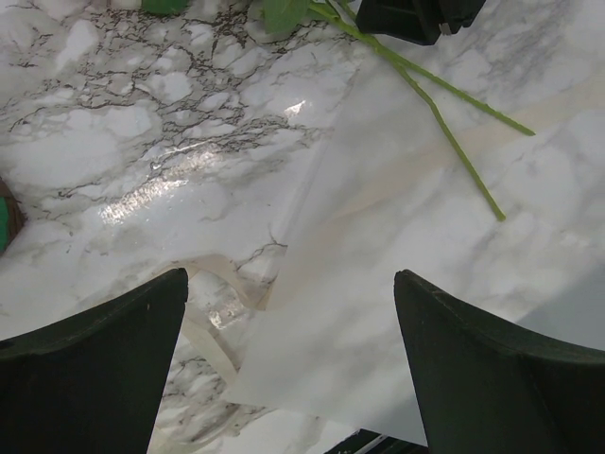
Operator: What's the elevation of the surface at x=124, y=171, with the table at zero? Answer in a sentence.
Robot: Its height is 0 millimeters.
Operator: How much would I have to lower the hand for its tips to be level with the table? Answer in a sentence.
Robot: The tips are 173 millimeters up.
